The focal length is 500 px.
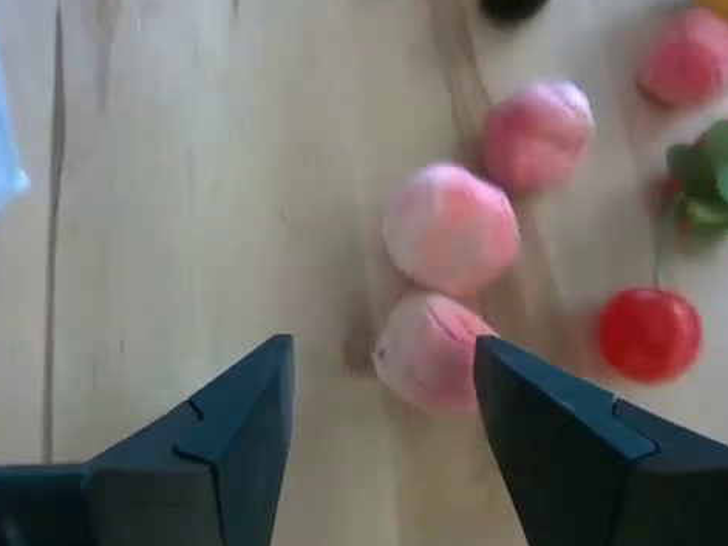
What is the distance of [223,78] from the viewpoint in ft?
0.500

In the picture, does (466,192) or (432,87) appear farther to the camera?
(432,87)

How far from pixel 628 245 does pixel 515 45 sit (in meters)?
0.073

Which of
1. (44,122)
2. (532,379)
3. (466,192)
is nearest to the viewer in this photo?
(532,379)

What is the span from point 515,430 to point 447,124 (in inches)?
3.88

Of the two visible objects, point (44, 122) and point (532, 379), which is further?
point (44, 122)

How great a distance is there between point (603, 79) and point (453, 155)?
5.8 cm

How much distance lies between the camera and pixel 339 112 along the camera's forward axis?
153 millimetres

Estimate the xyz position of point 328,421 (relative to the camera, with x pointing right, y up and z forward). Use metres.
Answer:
(-0.009, -0.039, 0.131)

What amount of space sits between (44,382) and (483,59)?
0.158m

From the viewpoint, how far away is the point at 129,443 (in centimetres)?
6.1

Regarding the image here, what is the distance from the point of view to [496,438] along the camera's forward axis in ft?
0.319

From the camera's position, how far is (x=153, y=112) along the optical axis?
0.148 metres

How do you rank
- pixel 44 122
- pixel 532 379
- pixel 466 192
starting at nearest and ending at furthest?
1. pixel 532 379
2. pixel 466 192
3. pixel 44 122

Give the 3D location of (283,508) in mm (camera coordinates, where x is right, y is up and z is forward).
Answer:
(-20, -59, 125)

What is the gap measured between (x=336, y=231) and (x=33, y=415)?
0.302ft

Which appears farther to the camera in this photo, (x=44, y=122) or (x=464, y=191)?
(x=44, y=122)

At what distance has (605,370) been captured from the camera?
0.140 m

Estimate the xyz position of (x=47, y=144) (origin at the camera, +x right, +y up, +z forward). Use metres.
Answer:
(-0.092, 0.037, 0.142)

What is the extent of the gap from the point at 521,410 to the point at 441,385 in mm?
37

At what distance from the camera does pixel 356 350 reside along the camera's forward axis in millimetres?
136

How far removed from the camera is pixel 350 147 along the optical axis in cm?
15.0

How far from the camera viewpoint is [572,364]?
140 mm
